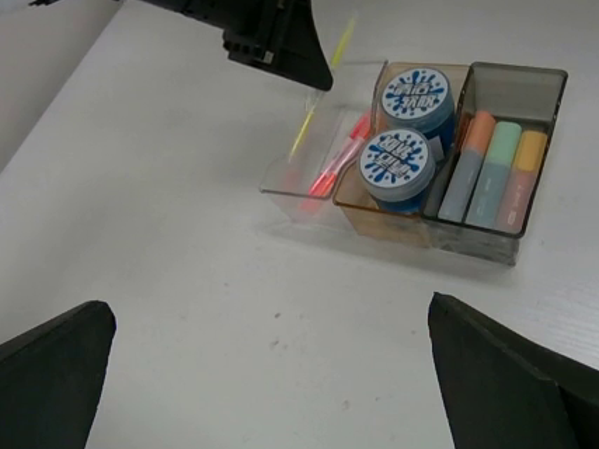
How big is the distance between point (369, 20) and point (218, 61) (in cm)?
20.5

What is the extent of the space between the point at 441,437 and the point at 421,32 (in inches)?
16.98

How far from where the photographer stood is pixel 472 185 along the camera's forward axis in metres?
0.486

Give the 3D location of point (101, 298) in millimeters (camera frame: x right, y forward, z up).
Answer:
(-221, 612, -82)

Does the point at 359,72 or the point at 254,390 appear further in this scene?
the point at 359,72

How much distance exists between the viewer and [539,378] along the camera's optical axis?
0.088 metres

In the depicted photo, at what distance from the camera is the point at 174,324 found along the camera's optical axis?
1.831 feet

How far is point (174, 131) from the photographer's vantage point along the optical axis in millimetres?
700

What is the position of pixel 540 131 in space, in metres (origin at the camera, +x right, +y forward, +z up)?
(0.217, 0.502, 0.084)

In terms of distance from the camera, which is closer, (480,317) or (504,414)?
(504,414)

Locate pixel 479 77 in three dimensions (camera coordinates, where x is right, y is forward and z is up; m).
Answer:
(0.157, 0.492, 0.129)

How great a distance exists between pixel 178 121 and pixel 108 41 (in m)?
0.269

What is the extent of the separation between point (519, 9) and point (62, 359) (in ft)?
2.010

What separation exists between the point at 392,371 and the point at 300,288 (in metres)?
0.118

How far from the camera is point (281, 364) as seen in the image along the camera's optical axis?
49.5 centimetres

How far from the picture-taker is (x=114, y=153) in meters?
0.726

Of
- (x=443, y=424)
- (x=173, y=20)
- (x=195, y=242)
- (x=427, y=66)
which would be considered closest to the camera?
(x=443, y=424)

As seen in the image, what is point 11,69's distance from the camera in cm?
83.0

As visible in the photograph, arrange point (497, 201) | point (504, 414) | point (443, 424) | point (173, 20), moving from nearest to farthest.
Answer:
point (504, 414)
point (443, 424)
point (497, 201)
point (173, 20)

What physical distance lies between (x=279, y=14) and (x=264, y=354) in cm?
29.3

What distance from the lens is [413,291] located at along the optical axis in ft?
1.585

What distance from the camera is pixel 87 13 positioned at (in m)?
0.906

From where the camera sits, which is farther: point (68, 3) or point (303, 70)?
point (68, 3)
